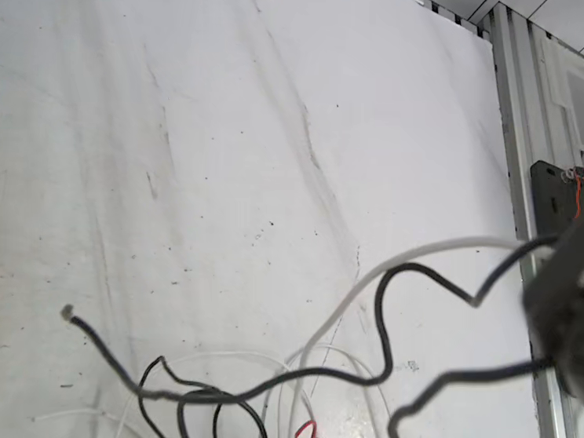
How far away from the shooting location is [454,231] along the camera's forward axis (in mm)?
381

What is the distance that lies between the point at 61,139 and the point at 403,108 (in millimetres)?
241

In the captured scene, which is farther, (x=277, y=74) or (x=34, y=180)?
(x=277, y=74)

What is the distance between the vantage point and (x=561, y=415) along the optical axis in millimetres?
347

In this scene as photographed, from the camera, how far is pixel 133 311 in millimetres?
274

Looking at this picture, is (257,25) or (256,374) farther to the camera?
(257,25)

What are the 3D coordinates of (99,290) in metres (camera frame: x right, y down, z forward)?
(-0.089, 0.033, 0.272)

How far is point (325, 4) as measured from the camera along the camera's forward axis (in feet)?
1.41

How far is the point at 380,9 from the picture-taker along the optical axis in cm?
45.5

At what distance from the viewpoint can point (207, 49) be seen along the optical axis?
0.36 meters

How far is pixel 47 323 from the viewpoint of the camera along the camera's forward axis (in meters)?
0.26

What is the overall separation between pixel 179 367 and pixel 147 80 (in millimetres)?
161

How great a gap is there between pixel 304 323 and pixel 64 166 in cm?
14.7

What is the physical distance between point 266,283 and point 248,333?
2.9 centimetres

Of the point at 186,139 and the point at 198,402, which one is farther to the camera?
the point at 186,139

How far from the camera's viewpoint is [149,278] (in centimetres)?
28.4

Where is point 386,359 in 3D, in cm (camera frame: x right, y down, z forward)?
(5.9, 7.9, 31.0)
